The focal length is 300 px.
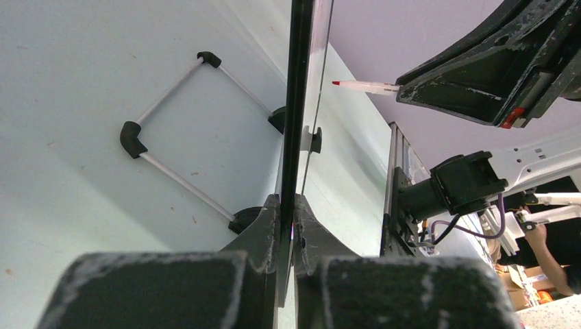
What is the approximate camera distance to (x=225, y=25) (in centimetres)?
37.0

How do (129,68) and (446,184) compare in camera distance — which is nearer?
(129,68)

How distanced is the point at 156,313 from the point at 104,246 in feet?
0.54

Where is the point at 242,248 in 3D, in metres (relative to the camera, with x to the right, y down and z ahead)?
(-0.014, 0.023, 0.081)

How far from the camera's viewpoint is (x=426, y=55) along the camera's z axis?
25.97 inches

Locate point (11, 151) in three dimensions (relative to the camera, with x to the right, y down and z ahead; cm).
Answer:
(-14.5, -0.7, 15.1)

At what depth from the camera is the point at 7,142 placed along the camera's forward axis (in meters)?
0.15

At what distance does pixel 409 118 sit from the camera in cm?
73.5

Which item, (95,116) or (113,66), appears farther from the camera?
(113,66)

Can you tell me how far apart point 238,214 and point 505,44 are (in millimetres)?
232

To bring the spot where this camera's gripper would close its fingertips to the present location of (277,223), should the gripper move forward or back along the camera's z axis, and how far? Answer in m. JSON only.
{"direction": "back", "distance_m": 0.043}

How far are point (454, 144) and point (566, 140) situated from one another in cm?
31.8

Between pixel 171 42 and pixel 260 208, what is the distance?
0.18m

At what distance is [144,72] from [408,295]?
0.857ft

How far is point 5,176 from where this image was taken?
0.14m

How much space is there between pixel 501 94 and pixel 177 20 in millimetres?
306

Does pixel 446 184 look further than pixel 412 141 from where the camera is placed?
No

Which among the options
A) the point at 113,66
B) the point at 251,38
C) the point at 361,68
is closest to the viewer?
the point at 113,66

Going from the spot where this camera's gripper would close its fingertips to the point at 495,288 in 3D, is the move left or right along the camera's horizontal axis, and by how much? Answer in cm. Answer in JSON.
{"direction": "right", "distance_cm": 2.4}

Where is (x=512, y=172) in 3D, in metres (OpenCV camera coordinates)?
(0.319, 0.011, 0.424)

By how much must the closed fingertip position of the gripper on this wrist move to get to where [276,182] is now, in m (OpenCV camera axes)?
(-0.015, -0.001, 0.151)

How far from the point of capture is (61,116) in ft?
0.58

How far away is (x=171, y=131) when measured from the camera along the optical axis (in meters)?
0.23

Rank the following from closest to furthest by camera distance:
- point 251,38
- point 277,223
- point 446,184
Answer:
point 277,223 < point 251,38 < point 446,184

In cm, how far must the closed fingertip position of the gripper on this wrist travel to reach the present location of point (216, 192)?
10.8

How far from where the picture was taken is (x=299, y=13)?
0.08 m

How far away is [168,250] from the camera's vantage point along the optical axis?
18.9 cm
